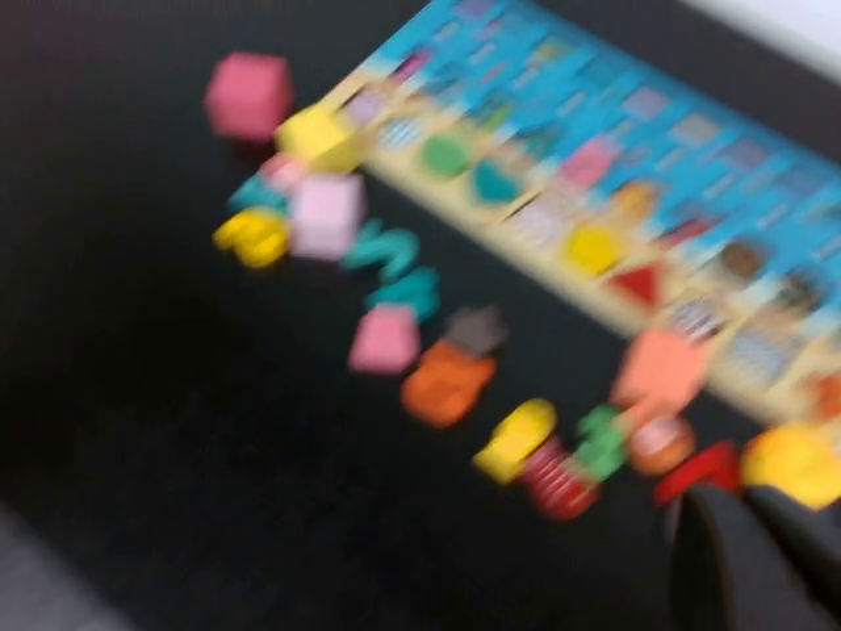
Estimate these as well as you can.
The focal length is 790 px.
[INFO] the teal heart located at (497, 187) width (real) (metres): 0.026
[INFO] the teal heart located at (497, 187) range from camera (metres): 0.468
